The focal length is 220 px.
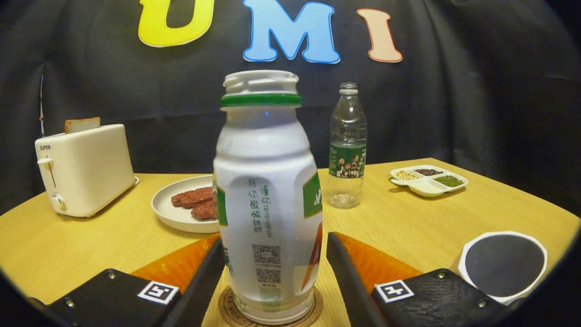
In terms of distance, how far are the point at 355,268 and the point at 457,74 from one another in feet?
3.247

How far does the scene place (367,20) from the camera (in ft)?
2.116

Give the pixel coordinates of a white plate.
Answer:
[173,210]

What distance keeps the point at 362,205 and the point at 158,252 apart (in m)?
0.328

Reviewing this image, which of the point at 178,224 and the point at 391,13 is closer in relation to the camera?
the point at 178,224

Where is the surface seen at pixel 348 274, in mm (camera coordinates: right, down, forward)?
(30, 65, 97)

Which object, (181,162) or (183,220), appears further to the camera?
(181,162)

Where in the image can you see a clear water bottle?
(346, 149)

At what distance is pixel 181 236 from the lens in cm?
25.0

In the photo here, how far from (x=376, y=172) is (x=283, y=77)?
0.528 meters

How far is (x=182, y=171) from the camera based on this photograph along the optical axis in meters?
0.645

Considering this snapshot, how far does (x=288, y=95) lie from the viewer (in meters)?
0.093

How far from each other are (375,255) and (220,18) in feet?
2.620

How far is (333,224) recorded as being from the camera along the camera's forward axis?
315 millimetres

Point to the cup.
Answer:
[503, 266]

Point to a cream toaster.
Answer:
(84, 170)

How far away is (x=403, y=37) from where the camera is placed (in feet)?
2.253

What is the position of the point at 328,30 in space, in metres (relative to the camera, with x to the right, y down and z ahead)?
(0.142, -0.536, 0.638)

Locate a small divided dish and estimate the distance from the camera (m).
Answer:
[429, 179], 0.428 m

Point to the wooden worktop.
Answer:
(66, 249)

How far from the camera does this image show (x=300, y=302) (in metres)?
0.120

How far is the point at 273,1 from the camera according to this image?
571 mm
